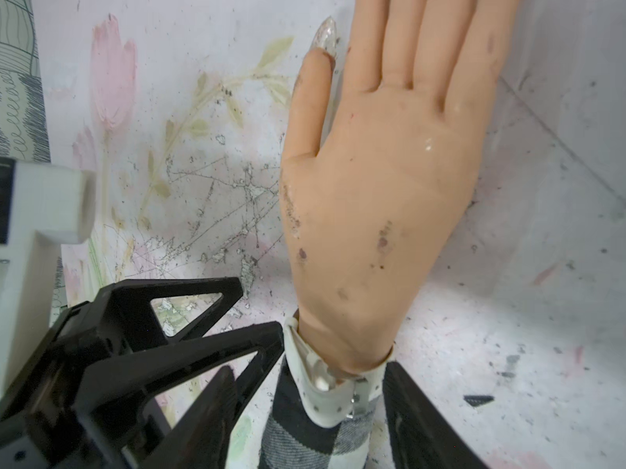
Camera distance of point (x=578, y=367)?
Somewhere near 108 mm.
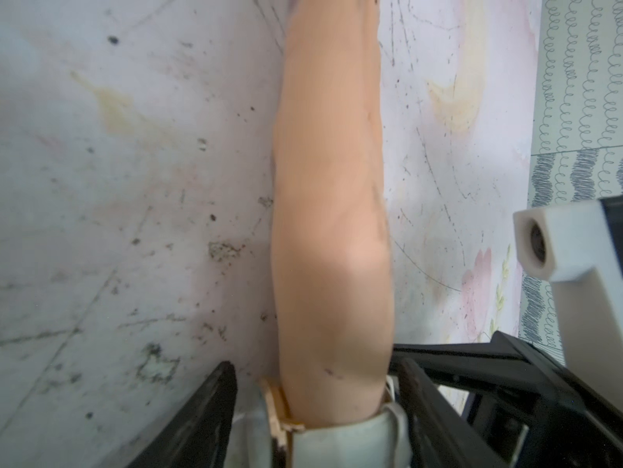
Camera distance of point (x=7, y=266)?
Somewhere near 61 mm.
